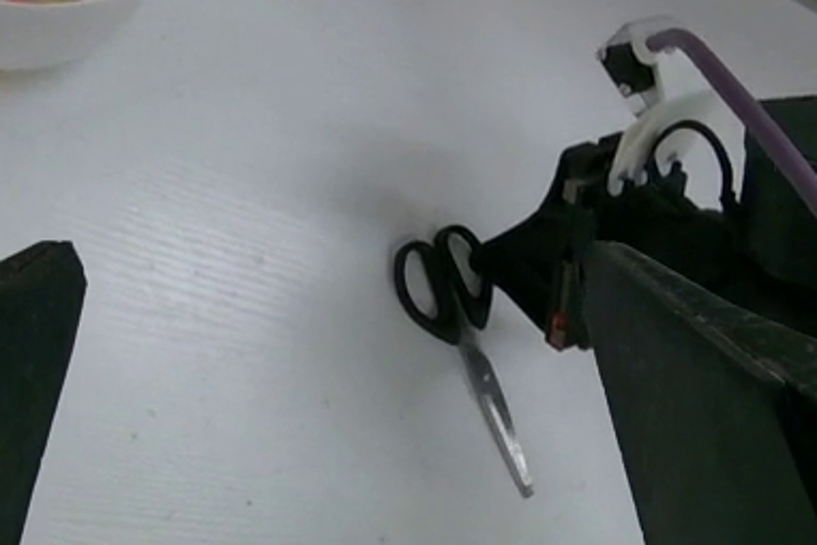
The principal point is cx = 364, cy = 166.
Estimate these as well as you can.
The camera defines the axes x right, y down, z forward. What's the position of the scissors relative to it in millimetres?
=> (54, 83, 475)
